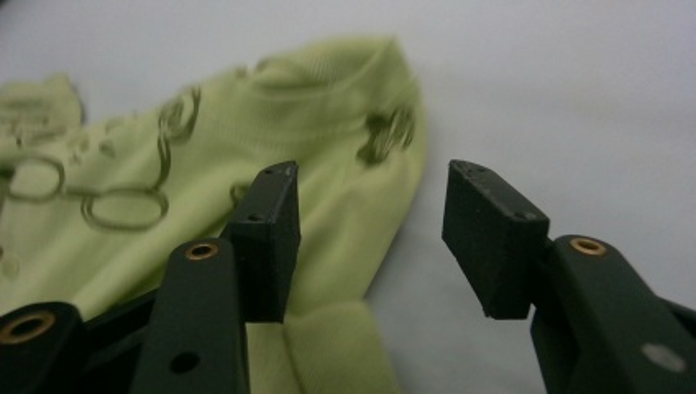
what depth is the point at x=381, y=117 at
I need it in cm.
The depth is 14.6 cm.
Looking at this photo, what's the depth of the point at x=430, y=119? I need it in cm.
The point at x=430, y=119 sits about 16.2 cm away.
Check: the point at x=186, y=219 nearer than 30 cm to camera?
yes
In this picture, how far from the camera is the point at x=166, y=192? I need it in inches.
Maybe 5.8 in.
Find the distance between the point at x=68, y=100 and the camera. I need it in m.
Close to 0.222 m.
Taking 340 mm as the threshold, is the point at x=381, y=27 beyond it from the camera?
no
